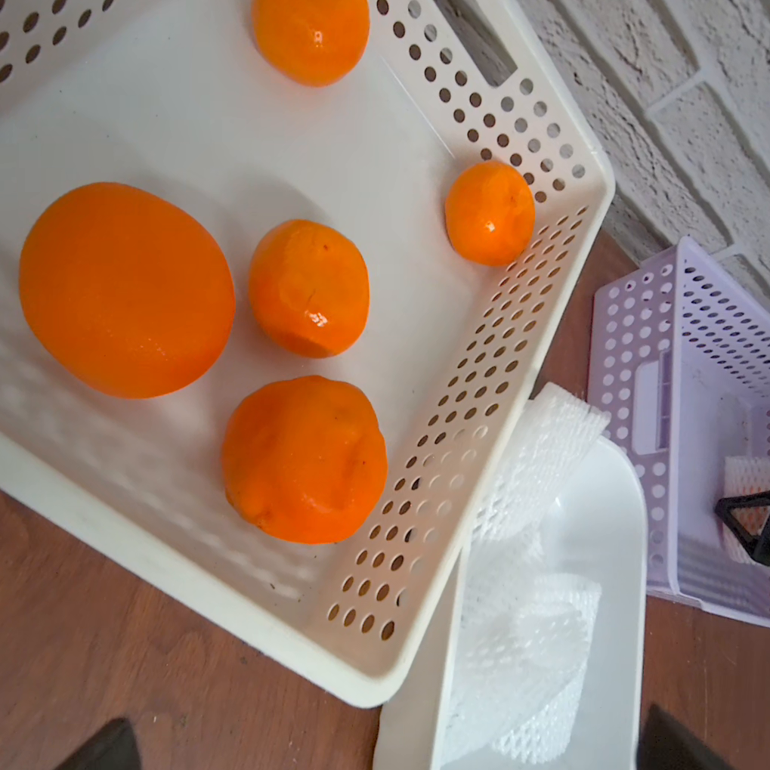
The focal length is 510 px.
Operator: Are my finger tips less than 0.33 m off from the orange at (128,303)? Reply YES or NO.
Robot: YES
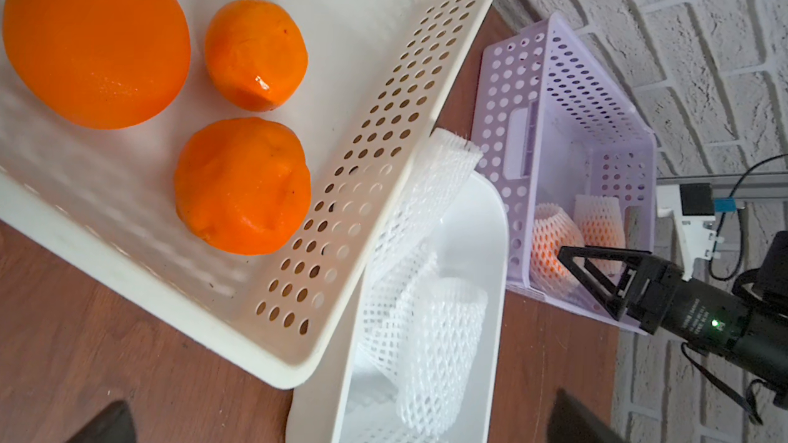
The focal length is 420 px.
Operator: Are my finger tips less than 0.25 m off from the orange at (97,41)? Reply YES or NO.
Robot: YES
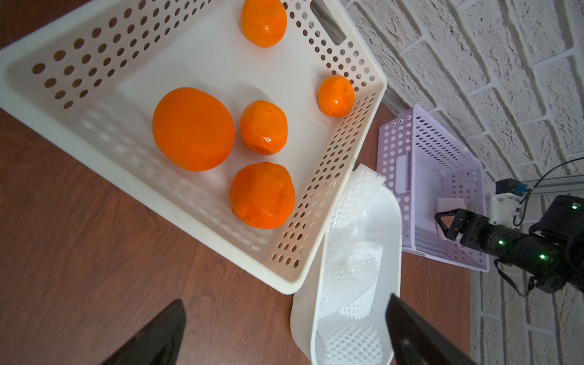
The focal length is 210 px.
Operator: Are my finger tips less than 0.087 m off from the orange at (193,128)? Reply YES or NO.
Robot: NO
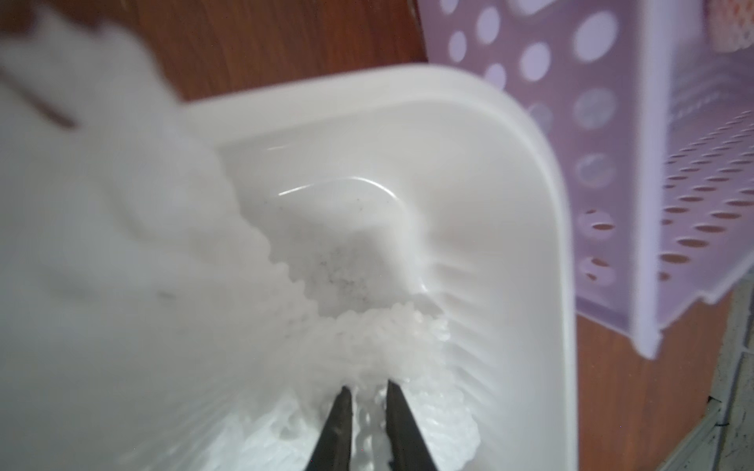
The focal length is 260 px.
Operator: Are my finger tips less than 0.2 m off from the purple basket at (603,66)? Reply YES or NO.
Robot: YES
